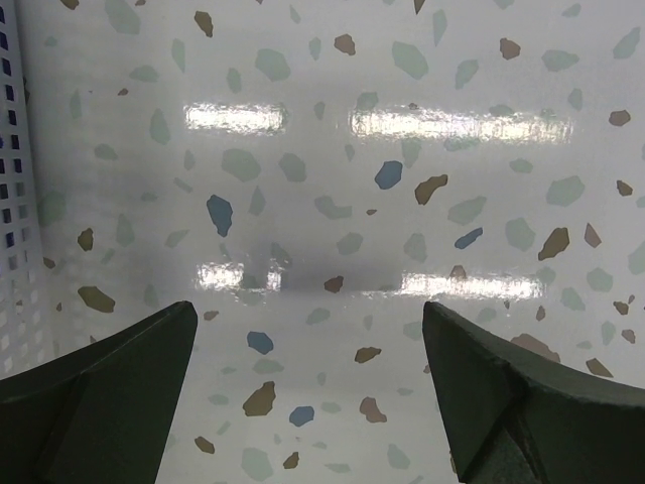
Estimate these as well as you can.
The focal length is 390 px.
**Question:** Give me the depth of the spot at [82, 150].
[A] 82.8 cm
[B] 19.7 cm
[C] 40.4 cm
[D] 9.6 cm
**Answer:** B

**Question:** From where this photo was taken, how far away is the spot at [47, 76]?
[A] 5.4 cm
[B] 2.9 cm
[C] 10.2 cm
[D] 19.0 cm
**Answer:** D

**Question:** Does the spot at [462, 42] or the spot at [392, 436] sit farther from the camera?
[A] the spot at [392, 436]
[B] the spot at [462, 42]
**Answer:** A

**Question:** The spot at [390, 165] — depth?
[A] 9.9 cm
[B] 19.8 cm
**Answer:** B

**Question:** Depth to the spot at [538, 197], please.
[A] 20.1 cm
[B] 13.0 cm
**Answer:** A

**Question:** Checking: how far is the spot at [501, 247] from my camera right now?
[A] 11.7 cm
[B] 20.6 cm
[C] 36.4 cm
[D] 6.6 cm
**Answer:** B

